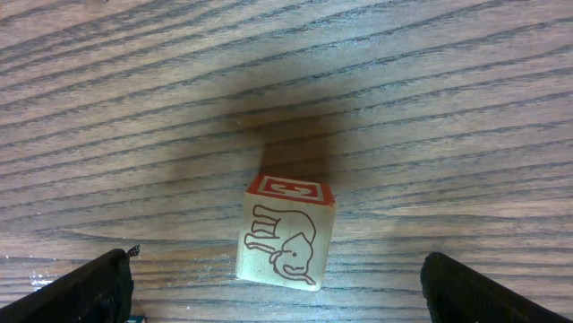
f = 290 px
For the TCP to aim directly at the lettered cube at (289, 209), the required in-plane correction is 2mm right and 18mm up.
Depth-wise, along the approach, the lettered cube lies in front of the fingers by 6mm.
